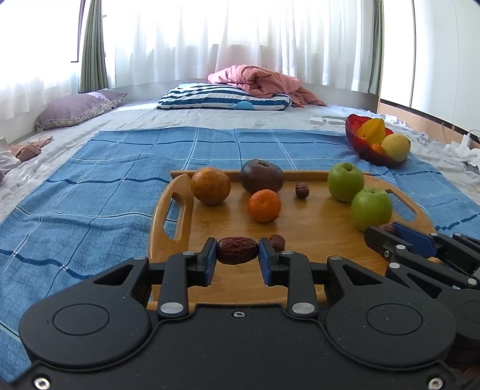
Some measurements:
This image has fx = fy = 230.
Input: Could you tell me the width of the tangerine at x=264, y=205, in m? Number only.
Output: 0.042
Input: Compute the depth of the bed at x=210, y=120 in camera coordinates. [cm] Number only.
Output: 85.0
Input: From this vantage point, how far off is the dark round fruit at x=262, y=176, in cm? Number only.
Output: 31.0
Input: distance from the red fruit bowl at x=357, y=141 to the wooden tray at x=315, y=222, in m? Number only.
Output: 0.370
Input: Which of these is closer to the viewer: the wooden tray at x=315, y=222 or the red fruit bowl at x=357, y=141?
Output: wooden tray
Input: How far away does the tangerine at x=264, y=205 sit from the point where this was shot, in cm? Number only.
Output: 26.3
